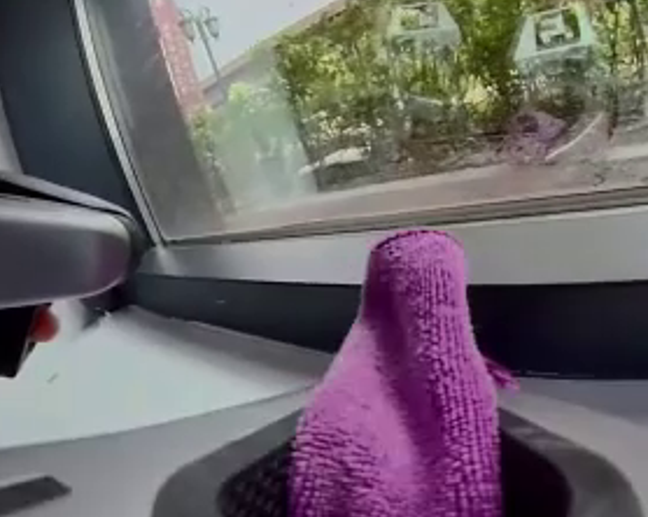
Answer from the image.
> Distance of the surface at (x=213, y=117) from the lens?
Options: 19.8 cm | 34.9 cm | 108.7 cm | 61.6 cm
34.9 cm
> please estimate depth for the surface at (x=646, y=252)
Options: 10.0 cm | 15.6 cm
10.0 cm
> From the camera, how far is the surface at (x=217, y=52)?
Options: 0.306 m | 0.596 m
0.306 m
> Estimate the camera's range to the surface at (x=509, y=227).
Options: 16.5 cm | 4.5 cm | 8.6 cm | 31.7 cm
16.5 cm
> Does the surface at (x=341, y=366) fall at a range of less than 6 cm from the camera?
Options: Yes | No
No
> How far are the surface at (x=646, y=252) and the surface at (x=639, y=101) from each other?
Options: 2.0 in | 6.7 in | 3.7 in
3.7 in
